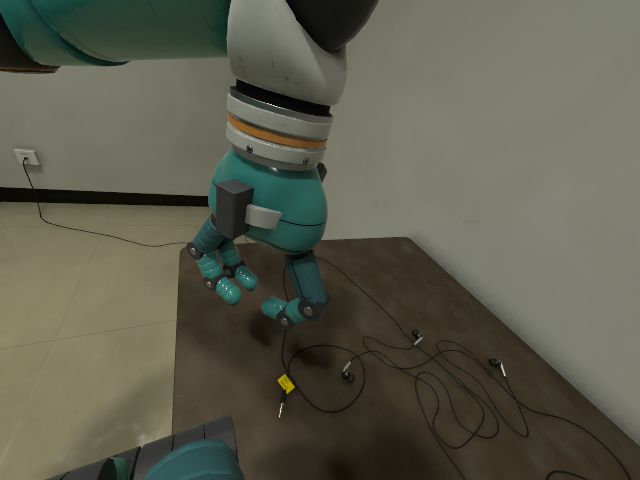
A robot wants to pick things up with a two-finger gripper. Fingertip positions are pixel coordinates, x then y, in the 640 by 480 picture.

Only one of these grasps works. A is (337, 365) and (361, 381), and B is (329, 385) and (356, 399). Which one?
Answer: A

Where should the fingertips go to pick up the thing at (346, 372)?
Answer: [[334, 368], [361, 380]]

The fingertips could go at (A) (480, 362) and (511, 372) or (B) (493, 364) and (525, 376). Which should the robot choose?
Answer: A

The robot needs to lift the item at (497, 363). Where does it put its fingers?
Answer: [[479, 361], [512, 373]]

